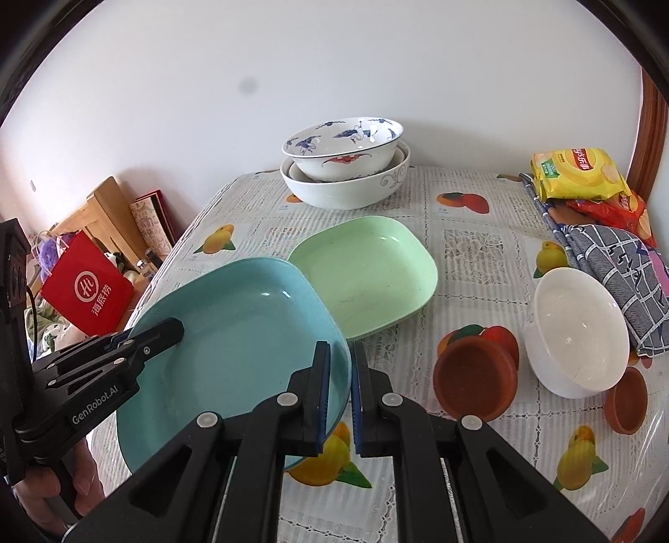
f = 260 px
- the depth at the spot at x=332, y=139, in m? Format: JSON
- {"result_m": 0.402}
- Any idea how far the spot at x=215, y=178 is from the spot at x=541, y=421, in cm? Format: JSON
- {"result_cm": 74.2}
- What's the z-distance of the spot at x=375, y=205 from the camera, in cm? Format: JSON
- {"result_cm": 36.7}
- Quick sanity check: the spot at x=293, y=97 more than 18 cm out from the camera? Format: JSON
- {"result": true}
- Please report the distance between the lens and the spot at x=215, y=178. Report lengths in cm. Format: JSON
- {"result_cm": 55.3}
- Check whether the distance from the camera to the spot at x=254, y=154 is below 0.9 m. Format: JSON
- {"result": true}
